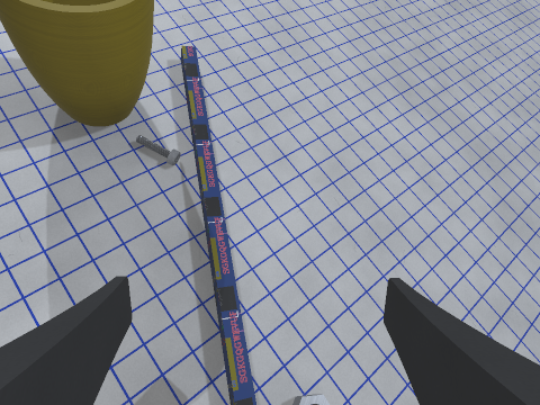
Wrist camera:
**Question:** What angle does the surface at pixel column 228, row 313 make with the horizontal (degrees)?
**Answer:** 0

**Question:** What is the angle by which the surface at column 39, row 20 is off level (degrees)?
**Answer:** 90

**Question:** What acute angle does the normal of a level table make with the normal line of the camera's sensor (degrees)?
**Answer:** 31

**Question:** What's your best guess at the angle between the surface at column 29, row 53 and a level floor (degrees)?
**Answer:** 86

